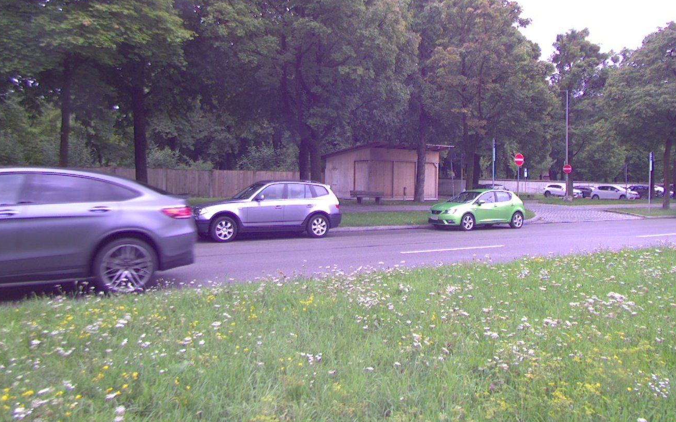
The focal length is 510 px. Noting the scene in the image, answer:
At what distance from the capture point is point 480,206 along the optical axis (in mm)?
18170

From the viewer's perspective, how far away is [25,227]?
20.0 feet

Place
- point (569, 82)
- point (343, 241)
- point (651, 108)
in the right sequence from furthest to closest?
point (569, 82) → point (651, 108) → point (343, 241)

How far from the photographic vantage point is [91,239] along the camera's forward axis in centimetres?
641

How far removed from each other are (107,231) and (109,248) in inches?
7.8

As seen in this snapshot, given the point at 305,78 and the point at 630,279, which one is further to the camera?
the point at 305,78

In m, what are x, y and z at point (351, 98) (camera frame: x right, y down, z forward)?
(0.58, -4.64, 21.60)

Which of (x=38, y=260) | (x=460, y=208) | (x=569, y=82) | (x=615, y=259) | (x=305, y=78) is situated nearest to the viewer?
(x=38, y=260)

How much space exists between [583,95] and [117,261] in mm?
44273

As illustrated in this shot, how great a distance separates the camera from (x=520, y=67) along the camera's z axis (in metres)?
20.2

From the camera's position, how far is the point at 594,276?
6.90 m

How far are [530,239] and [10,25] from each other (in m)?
13.8

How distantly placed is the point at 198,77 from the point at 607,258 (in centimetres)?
1869

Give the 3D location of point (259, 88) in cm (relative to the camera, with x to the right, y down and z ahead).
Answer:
(-333, -501, 2158)

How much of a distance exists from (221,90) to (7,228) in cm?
2057

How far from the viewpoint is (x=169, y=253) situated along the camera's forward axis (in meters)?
6.83

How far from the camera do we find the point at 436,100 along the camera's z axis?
24160 mm

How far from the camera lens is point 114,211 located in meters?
6.53

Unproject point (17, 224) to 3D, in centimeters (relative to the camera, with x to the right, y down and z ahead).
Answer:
(-370, 14, 605)

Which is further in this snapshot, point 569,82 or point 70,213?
point 569,82

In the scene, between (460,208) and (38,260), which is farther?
(460,208)

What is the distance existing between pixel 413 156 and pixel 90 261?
30987 millimetres

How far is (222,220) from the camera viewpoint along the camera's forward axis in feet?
23.8
